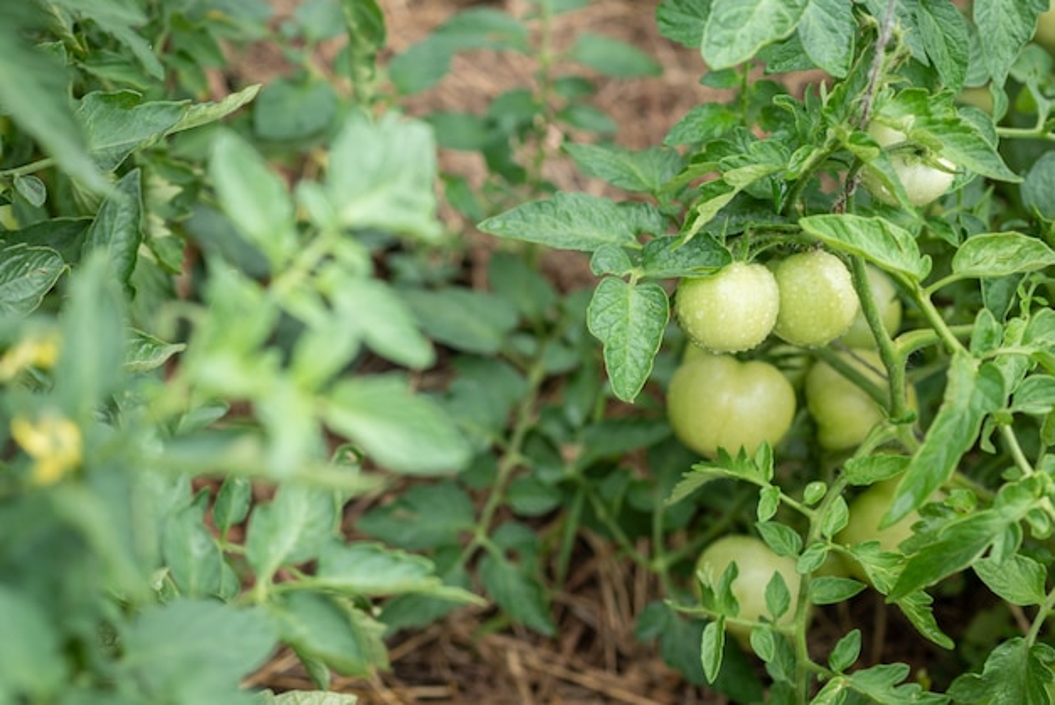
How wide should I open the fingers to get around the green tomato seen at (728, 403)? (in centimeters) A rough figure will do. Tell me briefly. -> The physical width of the green tomato seen at (728, 403) comes out to 7 cm.
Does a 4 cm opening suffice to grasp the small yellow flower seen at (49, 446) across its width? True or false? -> true
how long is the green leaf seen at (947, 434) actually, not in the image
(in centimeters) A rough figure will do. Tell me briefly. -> In real life, the green leaf seen at (947, 434) is about 8 cm long.
